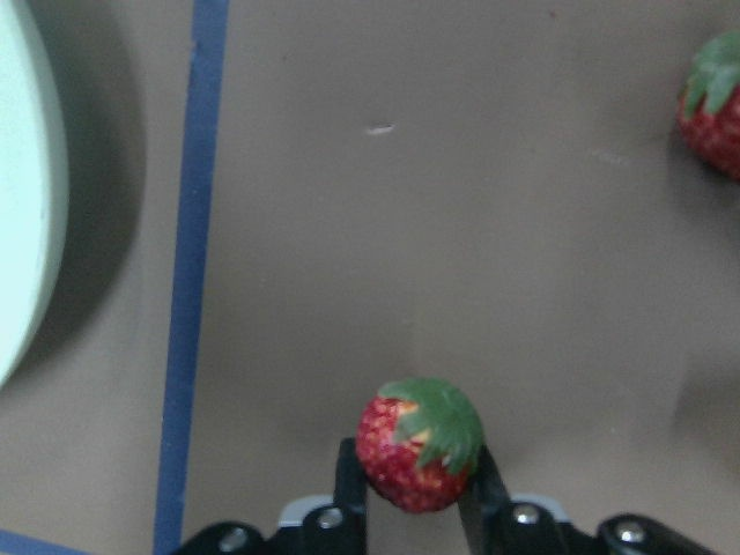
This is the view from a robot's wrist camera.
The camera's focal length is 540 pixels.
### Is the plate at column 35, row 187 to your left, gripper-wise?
Yes.

